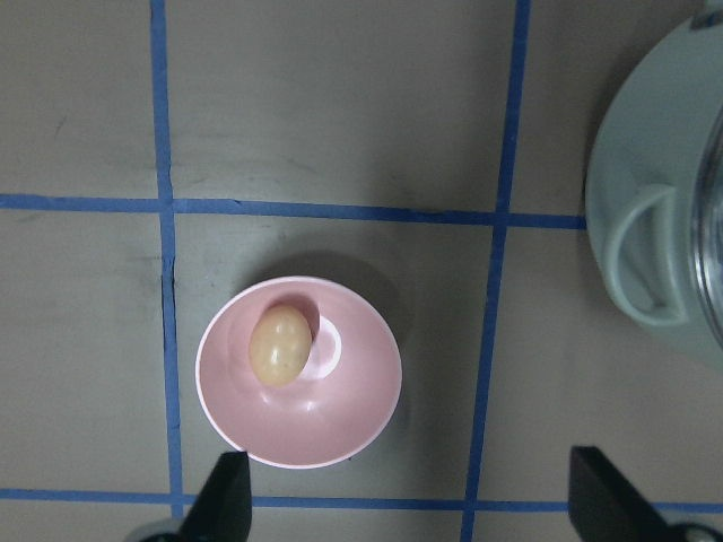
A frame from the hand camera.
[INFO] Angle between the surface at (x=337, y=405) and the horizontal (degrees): 52 degrees
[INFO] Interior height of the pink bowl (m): 0.049 m
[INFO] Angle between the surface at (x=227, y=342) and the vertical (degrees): 29 degrees
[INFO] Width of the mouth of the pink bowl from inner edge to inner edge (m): 0.127 m
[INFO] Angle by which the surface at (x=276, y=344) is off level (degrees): 15 degrees
